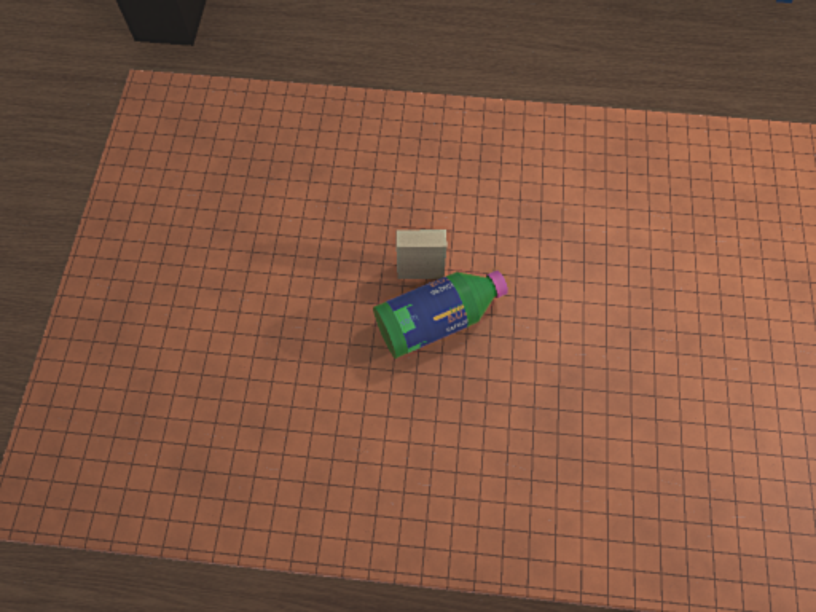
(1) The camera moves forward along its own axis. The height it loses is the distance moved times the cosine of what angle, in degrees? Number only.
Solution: 24
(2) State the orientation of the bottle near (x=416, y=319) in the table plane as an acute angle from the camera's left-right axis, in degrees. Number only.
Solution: 25
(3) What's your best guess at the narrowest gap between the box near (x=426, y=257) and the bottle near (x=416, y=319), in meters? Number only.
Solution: 0.014
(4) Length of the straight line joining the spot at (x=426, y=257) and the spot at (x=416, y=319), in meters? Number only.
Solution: 0.080
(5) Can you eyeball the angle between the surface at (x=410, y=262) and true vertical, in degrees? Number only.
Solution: 0
